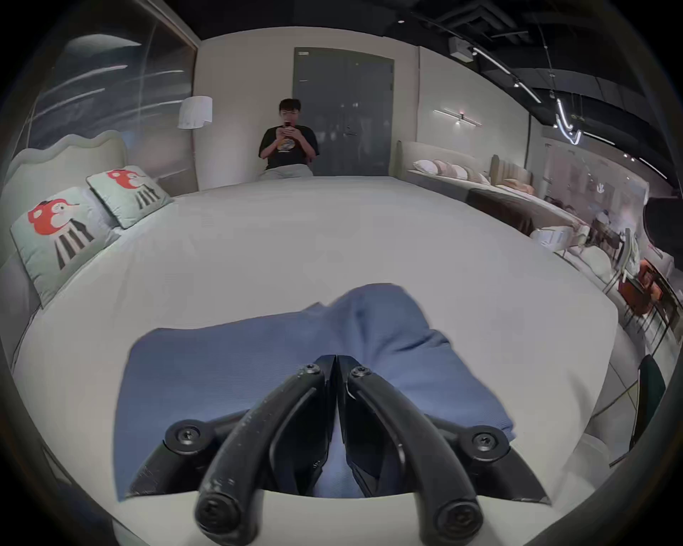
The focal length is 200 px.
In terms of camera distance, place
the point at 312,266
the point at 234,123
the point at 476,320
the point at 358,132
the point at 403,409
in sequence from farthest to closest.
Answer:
the point at 358,132 > the point at 234,123 > the point at 312,266 > the point at 476,320 > the point at 403,409

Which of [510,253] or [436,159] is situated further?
[436,159]

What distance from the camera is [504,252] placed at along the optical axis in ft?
1.16

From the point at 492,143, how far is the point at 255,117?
168.87 inches

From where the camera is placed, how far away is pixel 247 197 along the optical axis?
27.59 inches

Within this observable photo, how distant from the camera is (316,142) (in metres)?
1.59

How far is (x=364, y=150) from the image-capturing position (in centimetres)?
259.8

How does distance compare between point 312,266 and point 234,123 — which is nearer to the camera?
point 312,266

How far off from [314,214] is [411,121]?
315.8 centimetres

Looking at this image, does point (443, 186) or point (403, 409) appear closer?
point (403, 409)

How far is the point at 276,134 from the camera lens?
1.40 meters

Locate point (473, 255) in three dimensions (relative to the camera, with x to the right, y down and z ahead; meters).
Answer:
(0.246, -0.032, 0.329)

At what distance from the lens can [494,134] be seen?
269.1 centimetres

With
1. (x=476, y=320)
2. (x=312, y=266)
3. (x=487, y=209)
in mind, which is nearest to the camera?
(x=476, y=320)

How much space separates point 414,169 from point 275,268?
3013mm

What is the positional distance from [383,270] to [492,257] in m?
0.25

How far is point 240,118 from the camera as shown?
6.188 feet

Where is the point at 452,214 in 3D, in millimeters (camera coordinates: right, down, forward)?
(351, -185, 566)

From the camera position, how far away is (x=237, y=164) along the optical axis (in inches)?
86.31

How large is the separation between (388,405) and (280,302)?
178 mm

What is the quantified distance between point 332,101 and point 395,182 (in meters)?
2.11

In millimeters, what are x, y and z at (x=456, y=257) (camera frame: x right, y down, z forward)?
(202, -28, 322)

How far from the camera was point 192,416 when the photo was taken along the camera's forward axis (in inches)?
3.81
